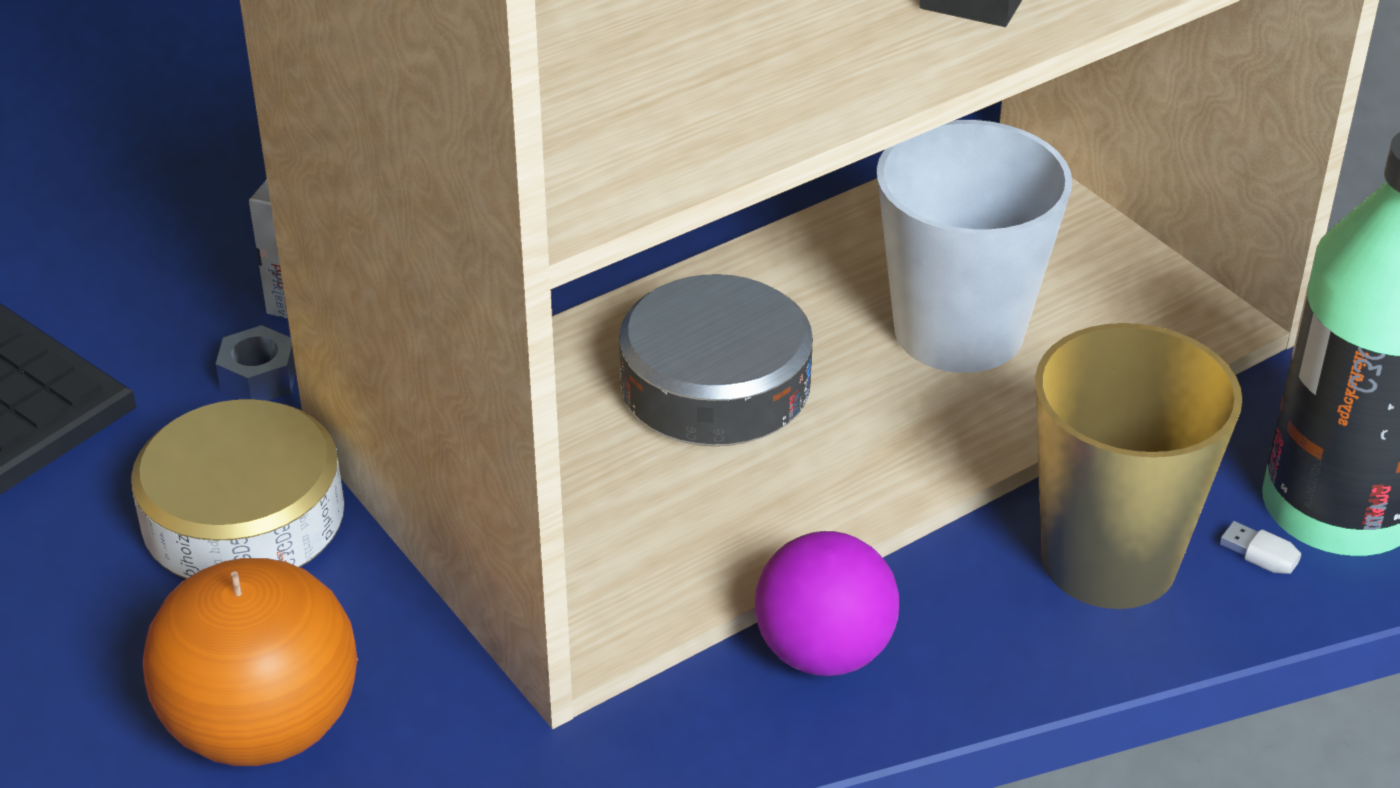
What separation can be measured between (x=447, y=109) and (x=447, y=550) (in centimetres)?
23.0

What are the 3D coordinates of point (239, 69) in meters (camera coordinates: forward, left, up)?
(1.234, 0.249, 0.176)

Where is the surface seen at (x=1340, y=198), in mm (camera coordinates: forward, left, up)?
(2376, -668, 204)

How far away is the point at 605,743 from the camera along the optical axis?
879mm

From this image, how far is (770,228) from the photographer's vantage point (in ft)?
3.646

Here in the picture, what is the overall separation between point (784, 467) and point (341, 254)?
0.221 m

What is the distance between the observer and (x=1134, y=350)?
92.5 cm

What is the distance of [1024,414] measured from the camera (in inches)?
39.71

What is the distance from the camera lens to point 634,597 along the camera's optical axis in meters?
0.924

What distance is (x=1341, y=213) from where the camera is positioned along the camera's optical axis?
2.356 metres

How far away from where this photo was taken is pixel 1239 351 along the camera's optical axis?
1041mm

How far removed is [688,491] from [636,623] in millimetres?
79

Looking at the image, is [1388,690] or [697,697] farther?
[1388,690]

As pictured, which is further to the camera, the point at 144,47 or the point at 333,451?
the point at 144,47

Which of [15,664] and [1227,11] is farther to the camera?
[1227,11]

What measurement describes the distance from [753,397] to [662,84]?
191 millimetres

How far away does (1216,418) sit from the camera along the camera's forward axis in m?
0.907
